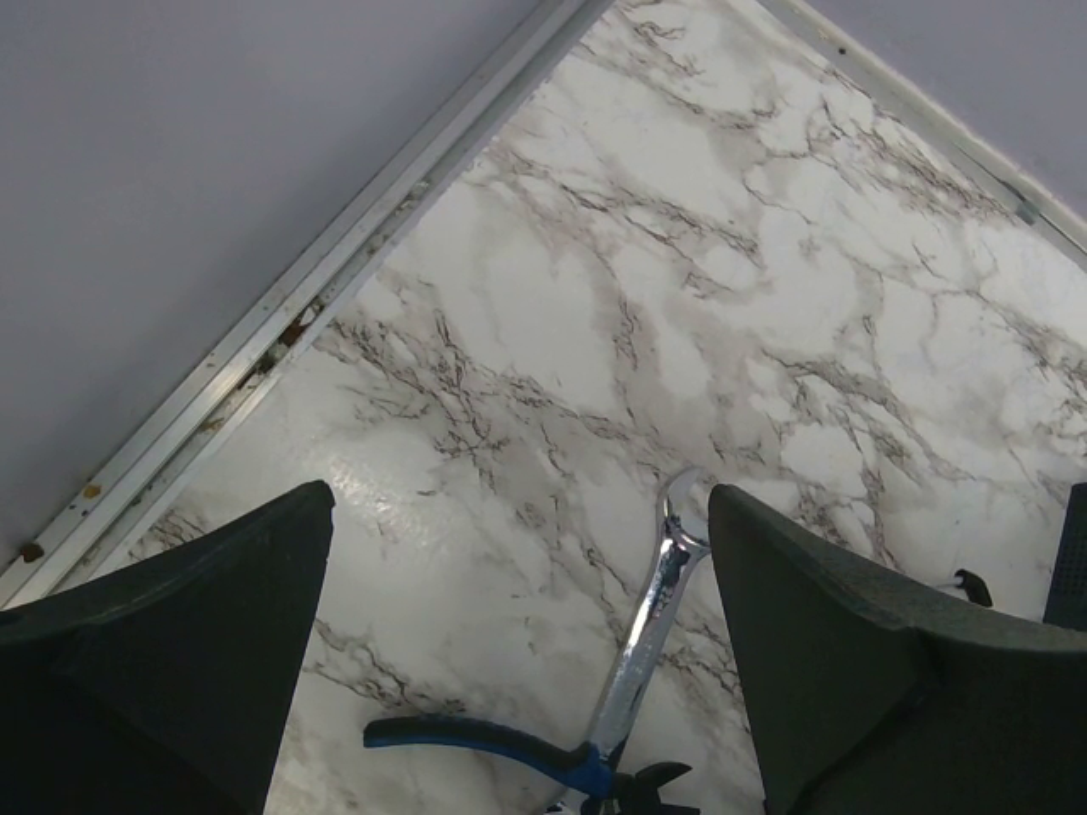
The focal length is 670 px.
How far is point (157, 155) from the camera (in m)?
0.239
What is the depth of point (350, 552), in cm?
31.0
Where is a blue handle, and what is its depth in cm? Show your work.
Pixel: (580, 768)
Opposite edges: (375, 721), (612, 774)
Span in the image = sqrt((612 - 375)**2 + (774 - 721)**2) = 243 px
True span ~ 11.1 cm
Distance = focal length * true span / span in the image = 670 * 11.1 / 243 = 30.6 cm
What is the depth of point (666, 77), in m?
0.416
